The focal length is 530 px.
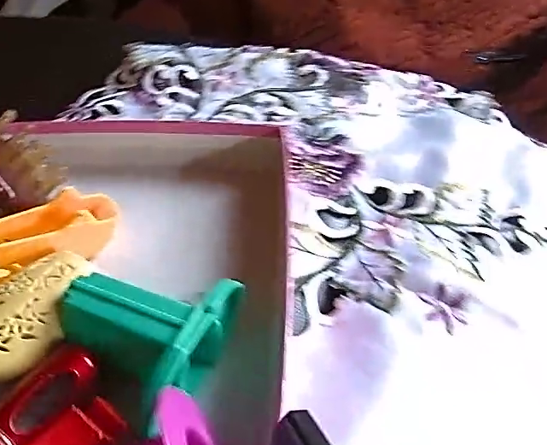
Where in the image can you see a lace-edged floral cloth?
(502, 276)

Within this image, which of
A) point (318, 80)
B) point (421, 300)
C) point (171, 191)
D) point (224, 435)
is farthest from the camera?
point (318, 80)

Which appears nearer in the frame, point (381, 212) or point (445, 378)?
point (445, 378)

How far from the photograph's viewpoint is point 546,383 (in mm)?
227

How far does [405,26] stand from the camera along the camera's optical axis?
605mm

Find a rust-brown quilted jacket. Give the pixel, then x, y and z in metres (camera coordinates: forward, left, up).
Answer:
(416, 20), at (0.624, -0.197, 0.254)

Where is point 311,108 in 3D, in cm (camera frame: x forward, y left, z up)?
(36.8, -3.0, 8.0)

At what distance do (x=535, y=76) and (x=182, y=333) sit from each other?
0.56 metres

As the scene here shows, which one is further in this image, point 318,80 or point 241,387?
point 318,80

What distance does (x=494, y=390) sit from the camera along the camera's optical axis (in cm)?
22.0

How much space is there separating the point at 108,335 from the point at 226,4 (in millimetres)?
621

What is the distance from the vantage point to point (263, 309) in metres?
0.23

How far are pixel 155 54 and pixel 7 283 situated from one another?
0.793 ft

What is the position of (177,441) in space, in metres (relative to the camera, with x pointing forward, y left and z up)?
(0.139, 0.025, -0.062)

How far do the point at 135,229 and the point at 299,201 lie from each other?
92mm

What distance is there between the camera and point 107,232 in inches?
9.60

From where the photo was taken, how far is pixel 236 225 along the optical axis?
27.2 cm

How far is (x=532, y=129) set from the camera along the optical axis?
55.6 cm

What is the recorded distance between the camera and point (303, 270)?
0.858ft
